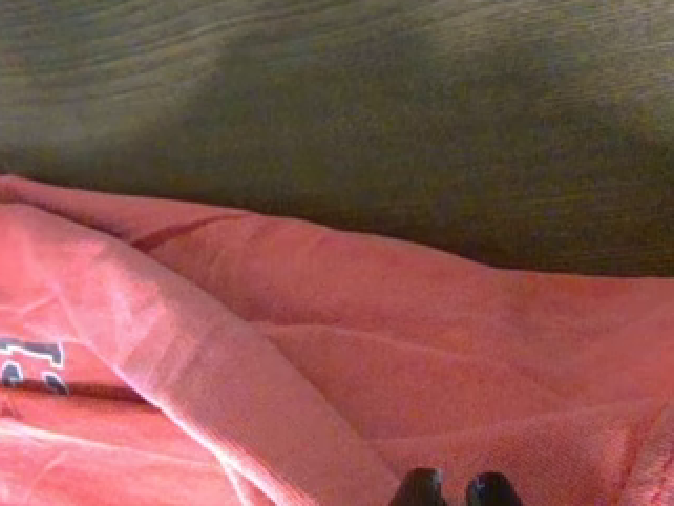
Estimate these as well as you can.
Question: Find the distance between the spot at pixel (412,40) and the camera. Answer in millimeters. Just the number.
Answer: 240

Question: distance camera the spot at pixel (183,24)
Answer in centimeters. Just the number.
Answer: 29.0

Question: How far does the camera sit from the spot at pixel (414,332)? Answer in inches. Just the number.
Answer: 9.6

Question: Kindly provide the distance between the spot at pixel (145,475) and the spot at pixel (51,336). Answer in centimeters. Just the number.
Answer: 8.0

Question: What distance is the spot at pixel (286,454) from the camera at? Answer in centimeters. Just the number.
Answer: 23.8

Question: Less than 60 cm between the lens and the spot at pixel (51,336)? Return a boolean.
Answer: true

